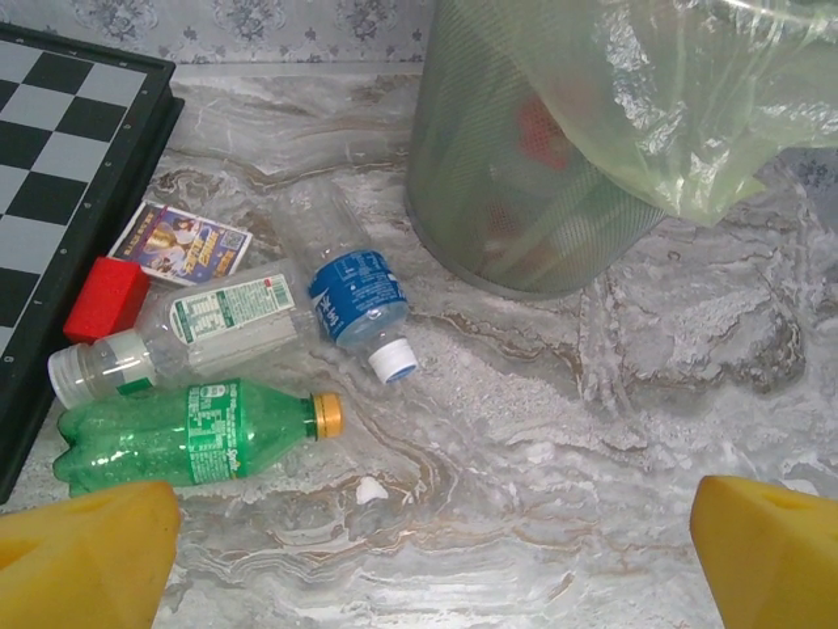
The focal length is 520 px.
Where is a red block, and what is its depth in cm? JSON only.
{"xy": [114, 288], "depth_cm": 35.2}
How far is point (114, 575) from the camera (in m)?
0.077
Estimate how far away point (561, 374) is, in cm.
42.9
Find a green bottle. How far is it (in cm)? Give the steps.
Pixel: (219, 431)
Edges: (191, 387), (203, 482)
Size in pixels = √((203 − 191)² + (482 − 387)²) = 96 px
Actual size ≈ 5.6 cm
Distance from the camera = focal length × actual size ÷ size in pixels = 520 × 5.6 ÷ 96 = 30.3 cm
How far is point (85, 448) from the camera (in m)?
0.280
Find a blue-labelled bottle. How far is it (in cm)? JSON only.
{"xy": [359, 300], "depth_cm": 35.0}
